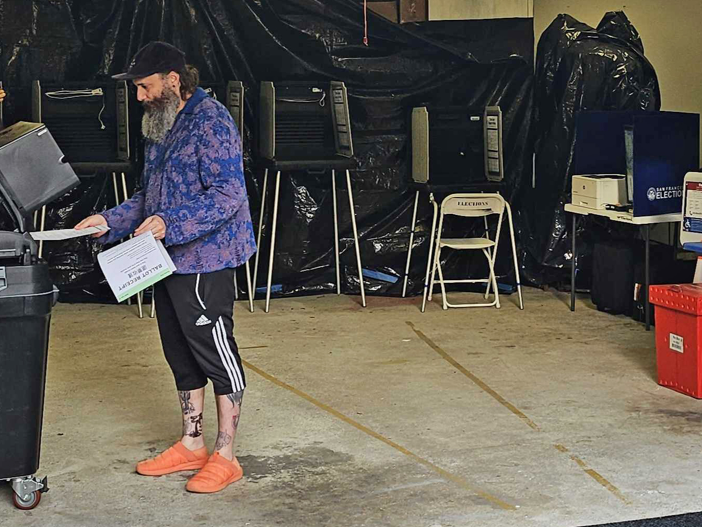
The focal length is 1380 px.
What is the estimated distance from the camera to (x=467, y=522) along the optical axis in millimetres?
4739

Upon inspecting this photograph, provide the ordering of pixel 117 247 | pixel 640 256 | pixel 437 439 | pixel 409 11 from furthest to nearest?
1. pixel 409 11
2. pixel 640 256
3. pixel 437 439
4. pixel 117 247

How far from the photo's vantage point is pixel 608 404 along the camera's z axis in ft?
20.7

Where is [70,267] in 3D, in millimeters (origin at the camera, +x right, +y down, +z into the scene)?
(-1847, 24, 9375)

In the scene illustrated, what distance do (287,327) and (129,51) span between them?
7.71 ft

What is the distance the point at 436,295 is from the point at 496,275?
49cm

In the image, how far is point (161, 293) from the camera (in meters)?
5.15

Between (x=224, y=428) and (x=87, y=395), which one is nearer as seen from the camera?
(x=224, y=428)

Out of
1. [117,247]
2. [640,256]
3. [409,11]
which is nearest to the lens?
[117,247]

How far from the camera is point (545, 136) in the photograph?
9.61m

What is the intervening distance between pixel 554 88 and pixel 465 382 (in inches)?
132

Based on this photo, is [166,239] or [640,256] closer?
[166,239]

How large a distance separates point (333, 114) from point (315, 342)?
201cm

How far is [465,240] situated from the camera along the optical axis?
890cm

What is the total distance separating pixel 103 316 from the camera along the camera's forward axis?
351 inches

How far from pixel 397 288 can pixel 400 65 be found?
1581mm

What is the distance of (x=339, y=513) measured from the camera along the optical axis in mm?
4916

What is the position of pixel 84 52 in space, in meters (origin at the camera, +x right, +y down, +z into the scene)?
(-1.77, -1.41, 9.42)

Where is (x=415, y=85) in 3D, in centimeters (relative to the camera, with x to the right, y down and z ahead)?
(46, -126, 973)

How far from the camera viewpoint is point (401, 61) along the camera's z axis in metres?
9.72

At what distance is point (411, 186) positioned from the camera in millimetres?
9435

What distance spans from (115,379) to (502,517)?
2.89m

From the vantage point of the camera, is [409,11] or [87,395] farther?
[409,11]
